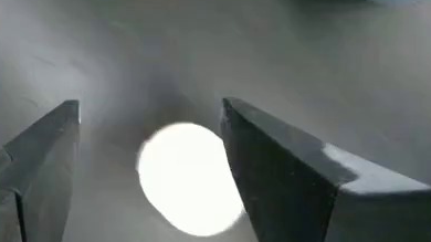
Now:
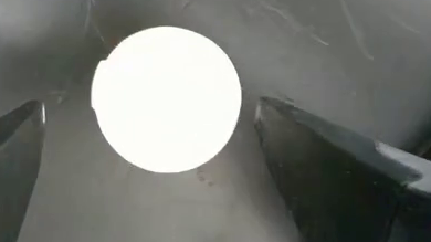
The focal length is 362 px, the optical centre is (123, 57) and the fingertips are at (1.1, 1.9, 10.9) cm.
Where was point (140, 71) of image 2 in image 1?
[175, 150]
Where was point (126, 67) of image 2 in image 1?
[166, 147]
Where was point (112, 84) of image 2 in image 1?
[153, 155]
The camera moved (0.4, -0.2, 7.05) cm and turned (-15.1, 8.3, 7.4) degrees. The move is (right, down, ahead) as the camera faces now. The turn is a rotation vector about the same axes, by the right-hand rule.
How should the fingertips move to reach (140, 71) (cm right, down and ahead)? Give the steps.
Match in image 1: (175, 150)
Lens distortion: too large to triangulate
Depth by eye: about 11.4 cm
Right of the camera = (x - centre x) * depth / focal length = (140 - 123) * 11.4 / 362 = 0.5 cm
Down from the camera = (y - centre y) * depth / focal length = (71 - 57) * 11.4 / 362 = 0.4 cm
Offset = (right, down, depth) - fingertips = (0.5, 0.4, 11.4) - (1.1, 1.9, 10.9) = (-0.6, -1.5, 0.5) cm
Between the fingers? maybe
